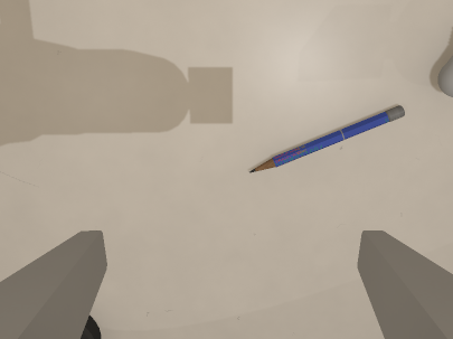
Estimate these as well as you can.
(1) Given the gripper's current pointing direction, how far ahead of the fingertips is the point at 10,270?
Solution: 8.2 inches.
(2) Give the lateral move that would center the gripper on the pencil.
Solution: 3.5 inches right.
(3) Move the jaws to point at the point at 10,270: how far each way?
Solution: 8.9 inches left; 6.5 inches down.
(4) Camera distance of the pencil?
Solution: 13.8 inches.
